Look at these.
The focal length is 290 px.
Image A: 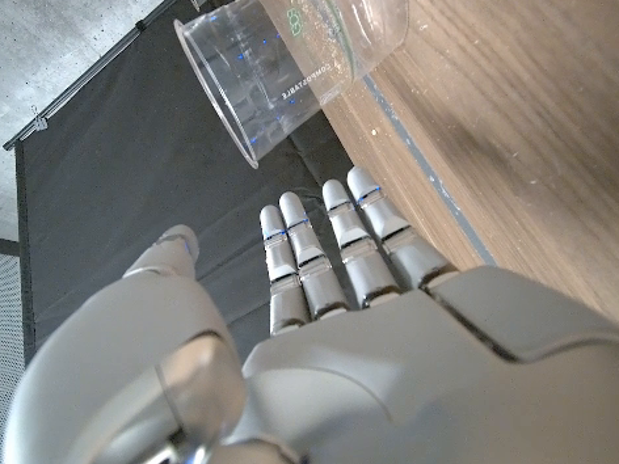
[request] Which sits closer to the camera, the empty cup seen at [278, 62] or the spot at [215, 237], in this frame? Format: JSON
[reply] {"value": "empty cup seen at [278, 62]"}
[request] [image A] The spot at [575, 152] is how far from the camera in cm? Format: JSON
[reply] {"value_cm": 12.2}
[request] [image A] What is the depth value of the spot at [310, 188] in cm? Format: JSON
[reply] {"value_cm": 57.4}
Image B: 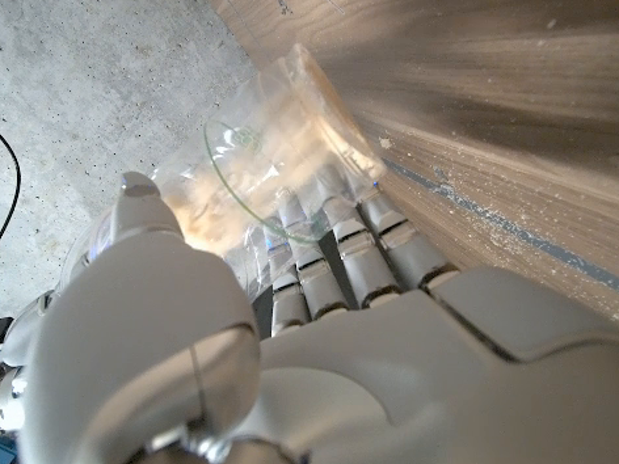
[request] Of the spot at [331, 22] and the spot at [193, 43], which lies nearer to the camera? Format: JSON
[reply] {"value": "spot at [331, 22]"}
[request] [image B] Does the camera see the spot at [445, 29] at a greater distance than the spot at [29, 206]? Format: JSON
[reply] {"value": false}
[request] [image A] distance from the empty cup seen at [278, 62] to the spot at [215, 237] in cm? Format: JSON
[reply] {"value_cm": 47.3}
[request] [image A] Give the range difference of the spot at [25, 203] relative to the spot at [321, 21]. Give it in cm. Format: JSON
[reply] {"value_cm": 62.3}
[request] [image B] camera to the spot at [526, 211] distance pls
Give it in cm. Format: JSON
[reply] {"value_cm": 22.0}
